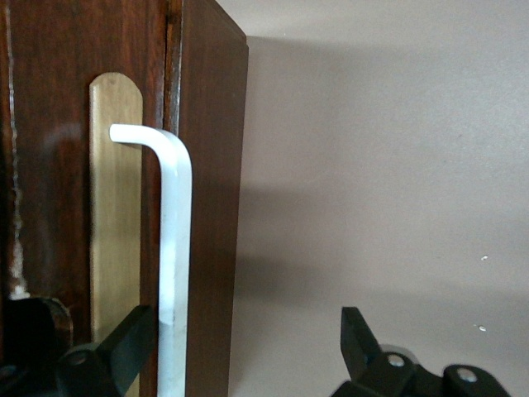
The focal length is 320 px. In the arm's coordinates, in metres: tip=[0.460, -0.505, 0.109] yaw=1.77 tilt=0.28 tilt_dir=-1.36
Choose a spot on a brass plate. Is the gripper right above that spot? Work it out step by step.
Brass plate: at (116, 208)
Spot straight below the gripper: (293, 261)
Error right in the picture ≈ -0.046 m
Error up in the picture ≈ 0.062 m
Picture right, in the arm's axes = (cos(yaw), sin(yaw)) = (cos(1.77), sin(1.77)) = (-0.198, 0.980)
Picture up, in the arm's axes = (-sin(yaw), cos(yaw)) = (-0.980, -0.198)
Move = error right * picture right + error up * picture up = -0.046 * (-0.198, 0.980) + 0.062 * (-0.980, -0.198) = (-0.052, -0.057) m
New position = tip + move = (0.460, -0.505) + (-0.052, -0.057) = (0.408, -0.562) m
Distance to move = sqrt((-0.052)^2 + (-0.057)^2) = 0.077 m
Lined up (within 0.02 m)? 0.077 >= 0.02, so no
